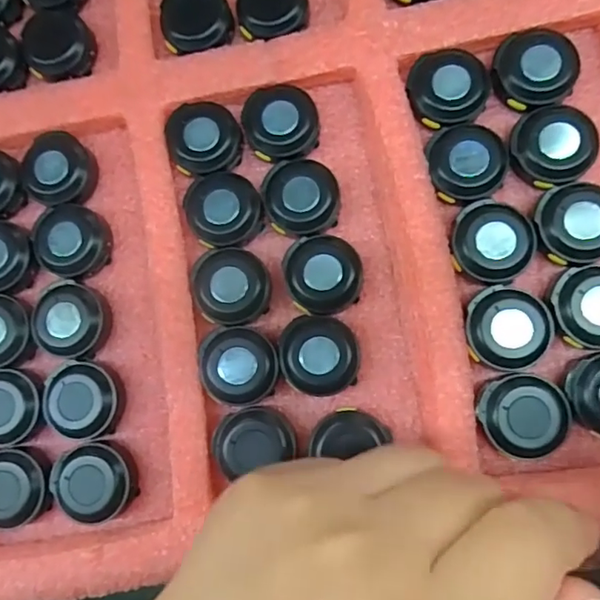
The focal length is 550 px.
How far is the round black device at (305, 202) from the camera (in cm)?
21.4
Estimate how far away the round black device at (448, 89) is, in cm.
21.1
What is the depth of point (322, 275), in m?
0.203
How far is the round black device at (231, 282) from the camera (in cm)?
21.2
